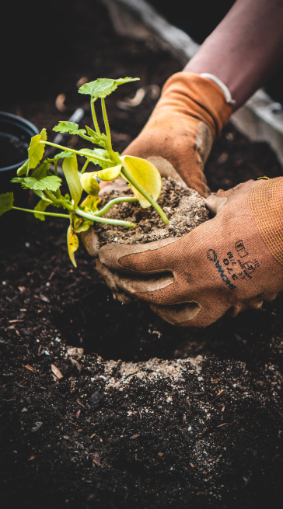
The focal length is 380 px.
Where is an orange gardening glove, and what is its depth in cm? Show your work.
Pixel: (183, 126)
Endpoints: (162, 174), (199, 75)
Size in the image = √((199 − 162)² + (174 − 75)²) = 106 px
Actual size ≈ 13.2 cm
Depth = focal length × actual size / size in the image = 380 × 13.2 / 106 = 47.3 cm
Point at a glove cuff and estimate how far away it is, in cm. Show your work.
Pixel: (200, 98)
Endpoints: (171, 76), (228, 119)
Size in the image = √((228 − 171)² + (119 − 76)²) = 71 px
Actual size ≈ 9.2 cm
Depth = focal length × actual size / size in the image = 380 × 9.2 / 71 = 49.2 cm
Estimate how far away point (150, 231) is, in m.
0.399
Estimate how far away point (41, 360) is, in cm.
39.4
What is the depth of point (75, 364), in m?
0.394
